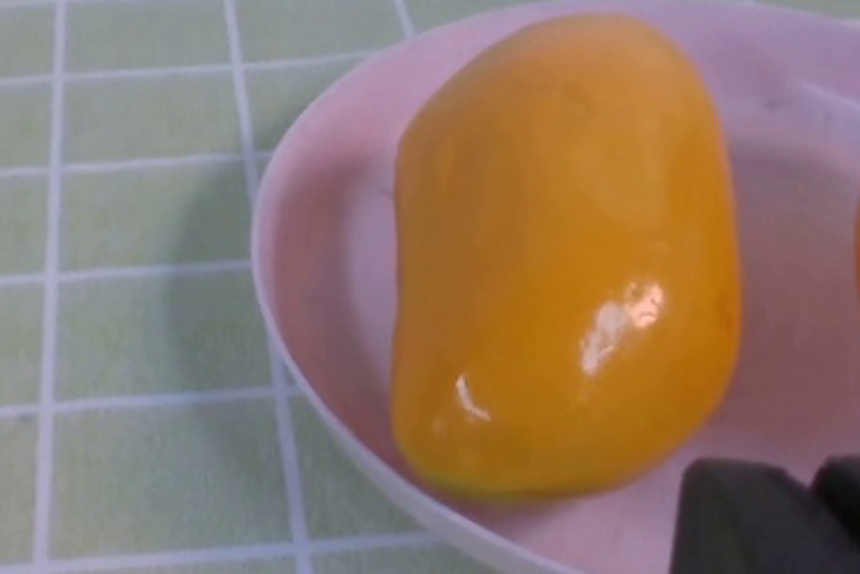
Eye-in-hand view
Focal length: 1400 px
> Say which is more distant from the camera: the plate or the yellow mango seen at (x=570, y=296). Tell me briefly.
Probably the plate.
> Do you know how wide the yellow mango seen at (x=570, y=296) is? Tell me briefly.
Probably around 5.9cm.
